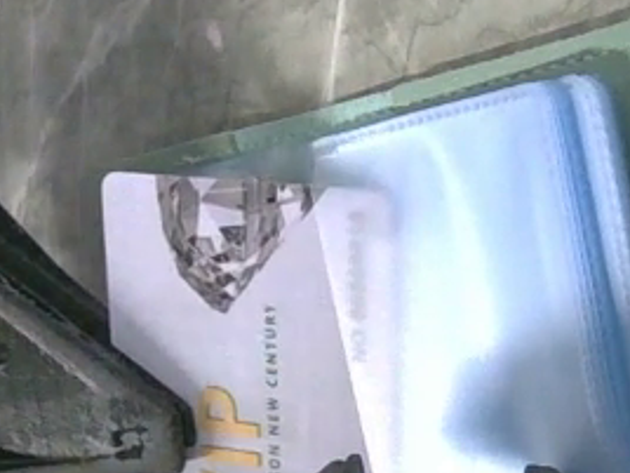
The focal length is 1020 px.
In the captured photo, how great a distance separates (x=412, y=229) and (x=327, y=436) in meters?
0.044

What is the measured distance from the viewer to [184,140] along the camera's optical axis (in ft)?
0.717

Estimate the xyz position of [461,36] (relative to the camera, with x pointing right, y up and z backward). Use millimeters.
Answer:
(23, 30, -156)

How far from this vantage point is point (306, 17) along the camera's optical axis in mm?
184

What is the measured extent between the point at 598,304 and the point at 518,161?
2.2 centimetres

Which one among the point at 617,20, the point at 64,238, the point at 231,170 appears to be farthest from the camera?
the point at 64,238

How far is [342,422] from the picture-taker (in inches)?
6.98

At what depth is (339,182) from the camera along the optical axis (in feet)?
0.559

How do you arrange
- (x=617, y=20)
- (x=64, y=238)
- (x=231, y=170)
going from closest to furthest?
1. (x=617, y=20)
2. (x=231, y=170)
3. (x=64, y=238)

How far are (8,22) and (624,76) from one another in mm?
185

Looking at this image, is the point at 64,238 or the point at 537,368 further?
the point at 64,238

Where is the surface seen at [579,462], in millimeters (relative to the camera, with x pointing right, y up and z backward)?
(38, -32, -139)

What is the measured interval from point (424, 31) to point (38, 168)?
139mm

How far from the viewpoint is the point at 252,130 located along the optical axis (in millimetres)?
191

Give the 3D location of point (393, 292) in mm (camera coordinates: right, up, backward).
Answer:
(13, -9, -164)

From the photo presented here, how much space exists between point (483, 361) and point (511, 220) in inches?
0.90

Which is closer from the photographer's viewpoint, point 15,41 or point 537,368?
point 537,368

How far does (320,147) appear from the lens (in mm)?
173

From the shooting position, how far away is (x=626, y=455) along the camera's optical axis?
5.21 inches

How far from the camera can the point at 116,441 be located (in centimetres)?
18.3

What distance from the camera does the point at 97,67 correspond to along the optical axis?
0.241m

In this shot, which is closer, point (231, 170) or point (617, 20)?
point (617, 20)
